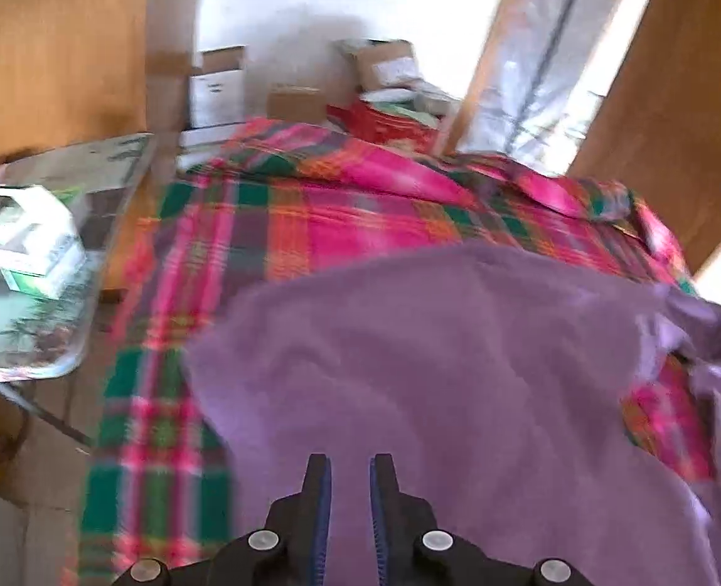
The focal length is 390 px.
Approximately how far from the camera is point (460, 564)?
0.060 metres

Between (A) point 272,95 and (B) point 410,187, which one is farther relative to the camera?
(A) point 272,95

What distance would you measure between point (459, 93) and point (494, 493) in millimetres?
1444

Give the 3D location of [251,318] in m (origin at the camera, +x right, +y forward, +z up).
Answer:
(-0.064, 0.221, -0.014)

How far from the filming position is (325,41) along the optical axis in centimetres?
109.9

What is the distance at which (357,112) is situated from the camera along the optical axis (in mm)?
1137

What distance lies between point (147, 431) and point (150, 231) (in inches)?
7.63

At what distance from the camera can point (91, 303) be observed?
37.3cm

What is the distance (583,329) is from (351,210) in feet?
0.765

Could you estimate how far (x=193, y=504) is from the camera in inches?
6.19

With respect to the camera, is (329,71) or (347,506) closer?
(347,506)

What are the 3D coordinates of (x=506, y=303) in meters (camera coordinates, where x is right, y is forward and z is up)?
(0.117, 0.294, -0.005)

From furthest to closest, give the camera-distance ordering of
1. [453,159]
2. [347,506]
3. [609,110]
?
[609,110]
[453,159]
[347,506]

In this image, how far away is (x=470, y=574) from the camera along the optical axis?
2.24 inches

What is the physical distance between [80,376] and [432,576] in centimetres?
102.8

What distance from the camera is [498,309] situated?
28.5cm

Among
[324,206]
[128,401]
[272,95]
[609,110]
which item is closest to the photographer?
[128,401]

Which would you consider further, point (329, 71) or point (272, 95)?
point (329, 71)

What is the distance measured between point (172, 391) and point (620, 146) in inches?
76.83

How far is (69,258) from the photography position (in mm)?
378

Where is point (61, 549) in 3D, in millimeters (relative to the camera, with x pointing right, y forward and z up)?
(-671, 512, -524)

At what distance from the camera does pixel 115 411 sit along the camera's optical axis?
18.1cm

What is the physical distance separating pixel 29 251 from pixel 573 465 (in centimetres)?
54.5
